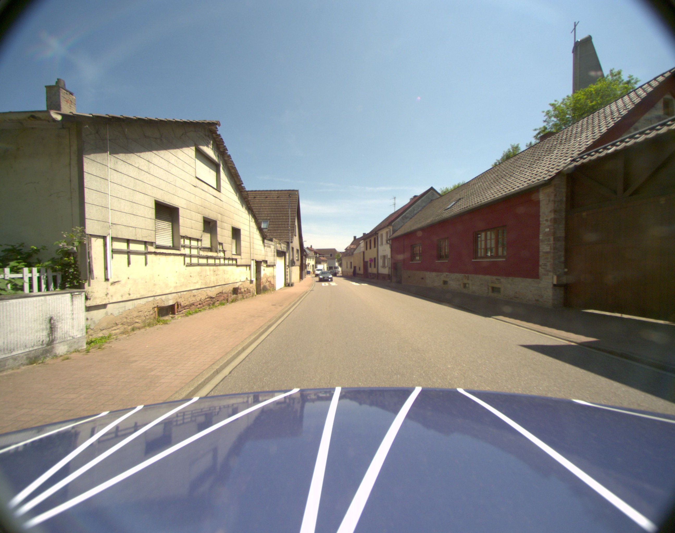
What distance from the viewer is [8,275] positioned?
12.7 ft

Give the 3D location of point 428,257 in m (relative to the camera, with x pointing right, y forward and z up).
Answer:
(6.57, 17.35, 0.88)

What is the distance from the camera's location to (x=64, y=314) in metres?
3.95

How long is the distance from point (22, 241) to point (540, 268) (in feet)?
45.6

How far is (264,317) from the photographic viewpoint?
7.98 meters

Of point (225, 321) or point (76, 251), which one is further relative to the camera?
point (225, 321)

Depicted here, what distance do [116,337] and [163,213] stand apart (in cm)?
340

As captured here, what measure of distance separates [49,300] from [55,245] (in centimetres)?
103

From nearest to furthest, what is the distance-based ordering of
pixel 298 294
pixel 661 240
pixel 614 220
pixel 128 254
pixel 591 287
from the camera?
pixel 128 254 → pixel 661 240 → pixel 614 220 → pixel 591 287 → pixel 298 294

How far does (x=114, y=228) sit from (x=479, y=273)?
13792mm

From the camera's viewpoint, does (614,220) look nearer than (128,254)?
No

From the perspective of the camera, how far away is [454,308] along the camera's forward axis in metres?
9.83

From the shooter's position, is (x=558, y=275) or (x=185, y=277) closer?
(x=185, y=277)

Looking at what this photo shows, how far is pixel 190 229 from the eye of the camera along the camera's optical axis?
7486mm

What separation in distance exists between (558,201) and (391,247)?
690 inches

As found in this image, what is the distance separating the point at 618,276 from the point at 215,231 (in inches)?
506

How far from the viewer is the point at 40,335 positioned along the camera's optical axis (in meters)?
3.63

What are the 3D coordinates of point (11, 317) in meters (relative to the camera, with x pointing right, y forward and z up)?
(-4.59, 3.33, -0.68)

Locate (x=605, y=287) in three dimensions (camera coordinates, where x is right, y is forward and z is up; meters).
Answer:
(7.88, 7.02, -0.53)

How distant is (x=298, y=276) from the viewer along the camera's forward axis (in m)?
27.1

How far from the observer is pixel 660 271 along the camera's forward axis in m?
5.89

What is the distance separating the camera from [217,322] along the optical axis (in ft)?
23.6

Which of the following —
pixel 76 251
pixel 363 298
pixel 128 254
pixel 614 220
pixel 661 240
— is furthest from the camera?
pixel 363 298
